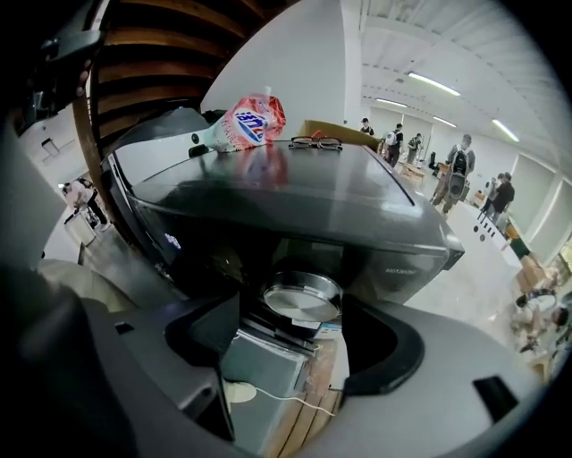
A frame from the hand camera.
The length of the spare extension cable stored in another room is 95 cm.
Q: What distance is the point at (325,300) from the camera at? Report lengths in cm.
A: 8.8 cm
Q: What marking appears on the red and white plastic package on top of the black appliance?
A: The package bears a blue logo with white lettering.
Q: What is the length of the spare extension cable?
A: 95 cm
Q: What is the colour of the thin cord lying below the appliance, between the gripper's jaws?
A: White
Q: Estimate how far from the lens the spot at (302,296) is. Report lengths in cm.
A: 8.9 cm
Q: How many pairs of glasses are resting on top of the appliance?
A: There is one pair of glasses on top of the appliance.
